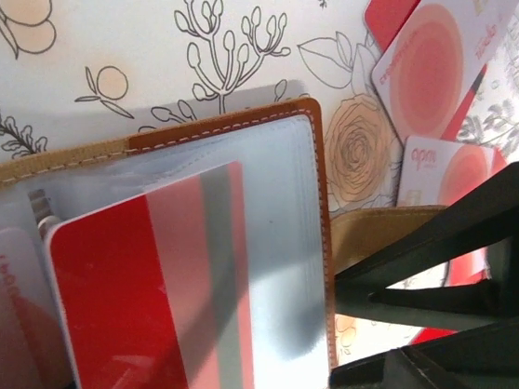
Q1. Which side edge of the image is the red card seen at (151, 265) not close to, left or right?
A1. right

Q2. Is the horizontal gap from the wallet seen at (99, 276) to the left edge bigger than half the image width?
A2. no

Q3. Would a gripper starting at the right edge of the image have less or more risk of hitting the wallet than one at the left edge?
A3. less

